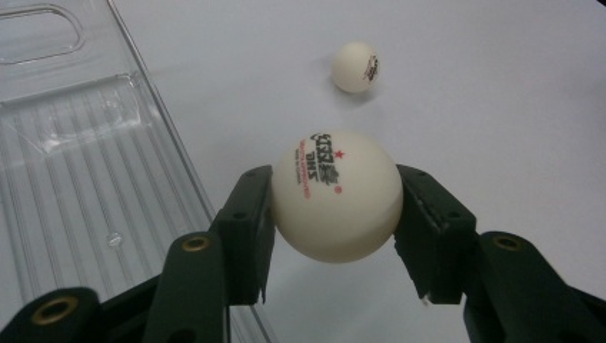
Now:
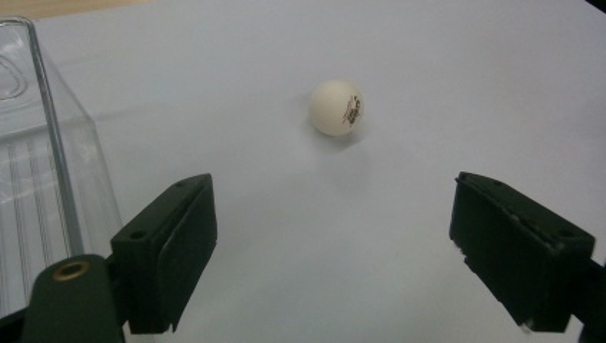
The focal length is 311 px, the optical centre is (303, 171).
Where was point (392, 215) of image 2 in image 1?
[404, 159]
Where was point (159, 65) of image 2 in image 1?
[190, 27]
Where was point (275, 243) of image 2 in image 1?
hidden
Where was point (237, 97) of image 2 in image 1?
[265, 58]
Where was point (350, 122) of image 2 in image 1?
[369, 79]
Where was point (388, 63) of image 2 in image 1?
[395, 32]
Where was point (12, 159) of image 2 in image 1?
[71, 107]
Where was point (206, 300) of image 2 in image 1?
hidden
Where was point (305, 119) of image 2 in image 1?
[325, 79]
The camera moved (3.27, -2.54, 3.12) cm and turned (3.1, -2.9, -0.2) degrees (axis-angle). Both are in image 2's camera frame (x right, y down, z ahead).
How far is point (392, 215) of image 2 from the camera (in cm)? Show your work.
Match in image 1: (404, 159)
Lens distortion: small
With the camera's turn undone = (404, 159) rotated by (-3.1, 2.9, 0.2) degrees = (422, 176)
Shift in y = 176 - 215 = -39 px
Pixels from centre = 176 - 171 = 5 px
Depth = (focal length * move down - pixels from centre * move ahead) / shift = (311 * (-2.54) - 5 * 3.12) / (-39) = (-789.94 - 15.6) / (-39) = -805.54 / (-39) = 20.7 cm
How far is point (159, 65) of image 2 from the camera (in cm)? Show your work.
Match in image 1: (190, 27)
Lens distortion: small
With the camera's turn undone = (190, 27) rotated by (-3.1, 2.9, 0.2) degrees = (210, 49)
Shift in x = 210 - 159 = 51 px
Pixels from centre = 210 - 303 = -93 px
Depth = (focal length * move right - pixels from centre * move ahead) / shift = (311 * 3.27 - (-93) * 3.12) / 51 = (1016.97 - (-290.16)) / 51 = 1307.13 / 51 = 25.6 cm
